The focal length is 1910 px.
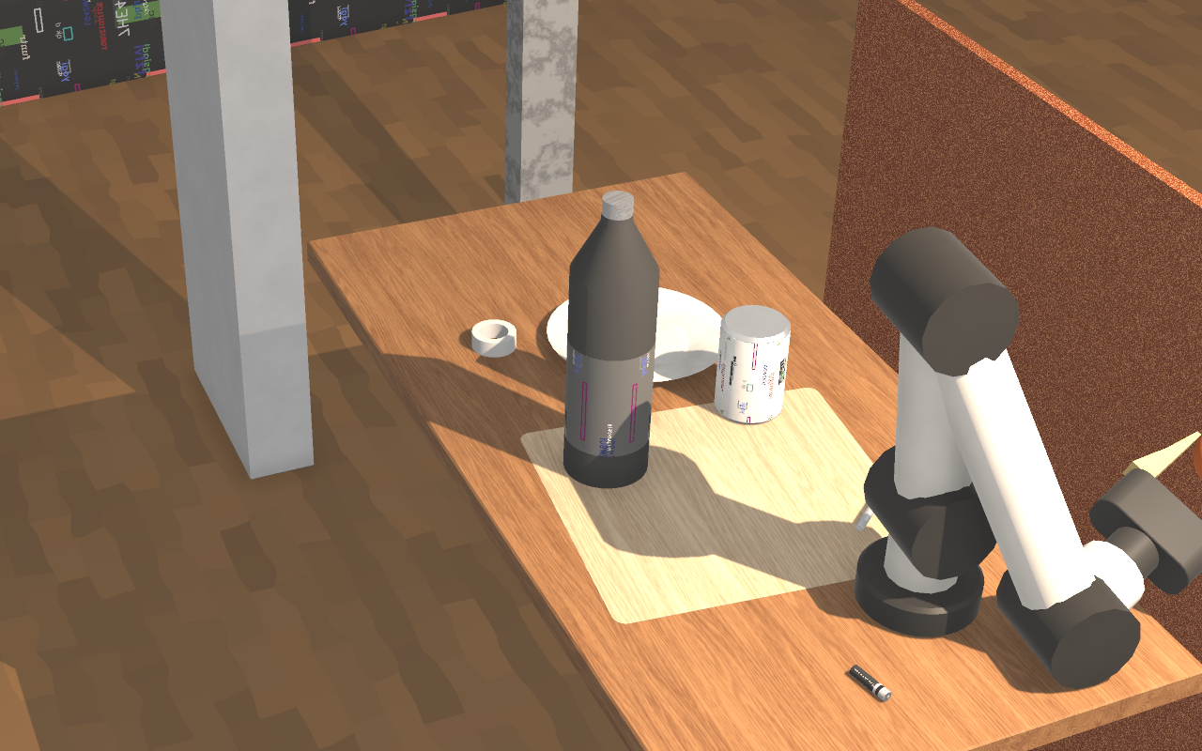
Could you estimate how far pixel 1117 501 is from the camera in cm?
178.6

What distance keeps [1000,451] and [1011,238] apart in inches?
29.06

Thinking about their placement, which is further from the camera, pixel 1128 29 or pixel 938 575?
pixel 1128 29

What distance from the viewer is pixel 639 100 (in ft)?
14.58

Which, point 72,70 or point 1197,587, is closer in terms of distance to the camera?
point 1197,587

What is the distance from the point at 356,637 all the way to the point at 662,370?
3.083 feet

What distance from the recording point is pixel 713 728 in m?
1.67

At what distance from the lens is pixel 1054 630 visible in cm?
168.4

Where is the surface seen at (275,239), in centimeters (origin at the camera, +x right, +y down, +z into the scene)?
(-50.1, -20.9, 294.8)

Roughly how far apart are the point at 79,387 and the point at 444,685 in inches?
39.95

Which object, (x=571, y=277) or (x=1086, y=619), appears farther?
(x=571, y=277)

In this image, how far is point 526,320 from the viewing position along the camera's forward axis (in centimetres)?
221.4

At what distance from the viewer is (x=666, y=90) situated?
14.749ft

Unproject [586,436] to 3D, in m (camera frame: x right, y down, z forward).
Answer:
(-0.015, 0.062, 1.920)

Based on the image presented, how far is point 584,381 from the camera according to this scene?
188.6 centimetres

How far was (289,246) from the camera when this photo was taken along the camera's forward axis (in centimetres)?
296.4

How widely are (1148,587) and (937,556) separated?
0.60 meters
